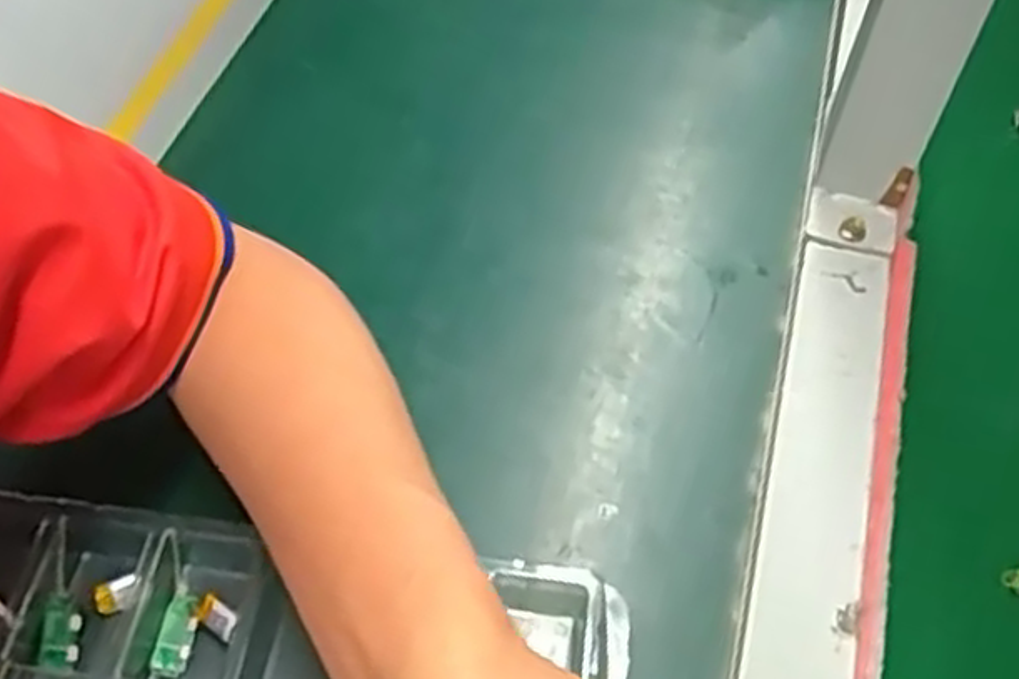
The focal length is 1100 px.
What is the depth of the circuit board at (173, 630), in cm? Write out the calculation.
Endpoints: (190, 593), (162, 678)
Physical size ≈ 3.1 cm
Size in the image = sqrt((190 - 162)^2 + (678 - 593)^2) = 89 px
Distance from the camera = focal length * physical size / size in the image = 1100 * 3.1 / 89 = 38.3 cm
